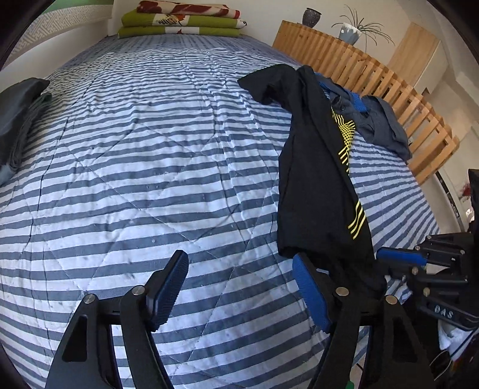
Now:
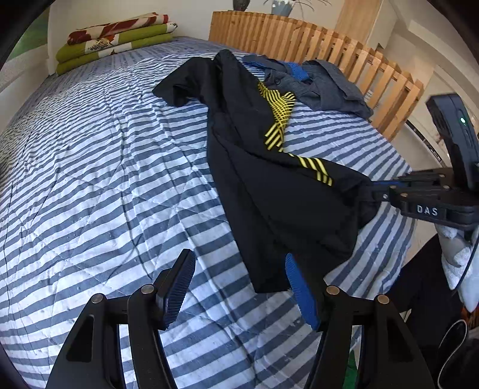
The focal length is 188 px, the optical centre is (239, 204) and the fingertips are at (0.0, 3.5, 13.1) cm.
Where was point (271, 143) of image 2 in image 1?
[342, 161]
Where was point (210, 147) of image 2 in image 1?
[295, 150]
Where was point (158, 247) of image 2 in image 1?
[254, 220]
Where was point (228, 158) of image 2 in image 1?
[311, 165]
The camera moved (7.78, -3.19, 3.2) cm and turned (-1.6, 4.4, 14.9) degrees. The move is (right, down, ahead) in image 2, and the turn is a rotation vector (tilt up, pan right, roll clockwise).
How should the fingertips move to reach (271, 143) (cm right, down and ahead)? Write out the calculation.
In image 1: (342, 161)
Lens distortion: too large to triangulate
Depth: about 23.4 cm
Right of the camera: about 4.1 cm
Down from the camera: about -8.0 cm
From the fingertips = (right, down, depth) - fingertips = (4.1, -8.0, 23.4) - (0.0, 3.5, 13.1) = (4.1, -11.5, 10.3) cm
Between the fingers? no
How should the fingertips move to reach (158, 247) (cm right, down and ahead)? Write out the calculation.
In image 1: (254, 220)
Lens distortion: too large to triangulate
Depth: about 15.8 cm
Right of the camera: about -7.5 cm
Down from the camera: about 4.0 cm
From the fingertips = (right, down, depth) - fingertips = (-7.5, 4.0, 15.8) - (0.0, 3.5, 13.1) = (-7.5, 0.5, 2.7) cm
Between the fingers? no
